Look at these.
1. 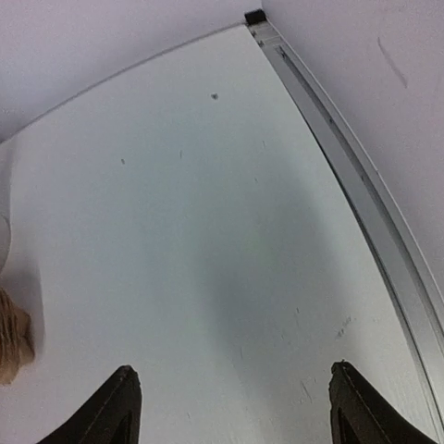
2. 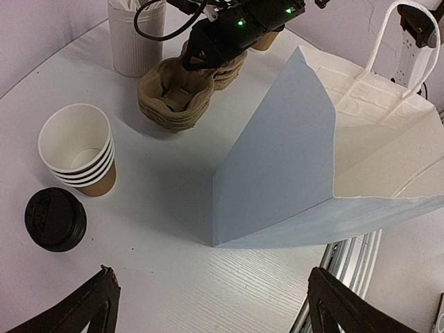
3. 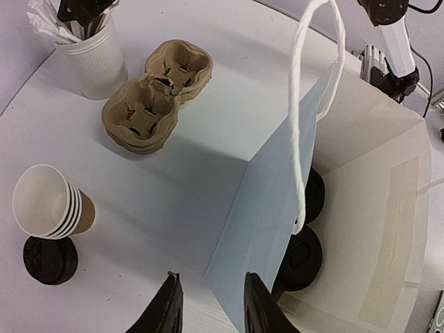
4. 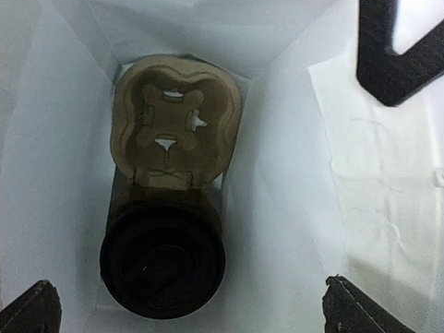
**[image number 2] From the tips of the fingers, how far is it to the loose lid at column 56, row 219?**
Approximately 27.3 cm.

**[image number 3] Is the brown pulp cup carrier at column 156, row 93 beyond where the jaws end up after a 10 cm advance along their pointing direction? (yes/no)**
yes

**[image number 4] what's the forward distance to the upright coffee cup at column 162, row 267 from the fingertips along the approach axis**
Around 9.3 cm forward.

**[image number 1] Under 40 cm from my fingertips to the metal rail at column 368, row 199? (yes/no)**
yes

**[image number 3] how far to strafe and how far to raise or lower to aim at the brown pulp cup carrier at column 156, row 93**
Move 9.3 cm left and 3.4 cm up.

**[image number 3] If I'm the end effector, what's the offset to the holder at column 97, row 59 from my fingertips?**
18.8 cm left, 10.0 cm up and 29.5 cm forward to get there.

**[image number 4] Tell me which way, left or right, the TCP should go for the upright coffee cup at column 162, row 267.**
I'm going with left.

